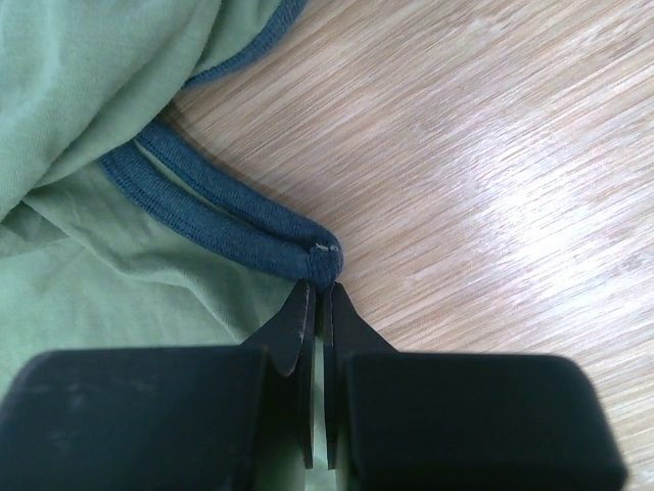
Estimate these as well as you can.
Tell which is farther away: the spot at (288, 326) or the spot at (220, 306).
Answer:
spot at (220, 306)
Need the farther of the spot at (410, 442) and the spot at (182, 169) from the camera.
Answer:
spot at (182, 169)
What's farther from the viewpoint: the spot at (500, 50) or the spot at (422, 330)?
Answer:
spot at (422, 330)
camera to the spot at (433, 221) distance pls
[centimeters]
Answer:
15.9
